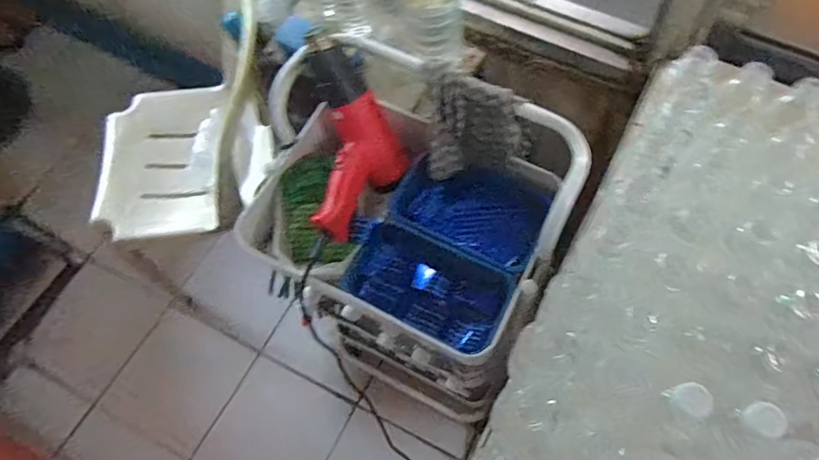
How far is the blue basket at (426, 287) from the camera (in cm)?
72.7
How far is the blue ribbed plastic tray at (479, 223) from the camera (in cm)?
75.9
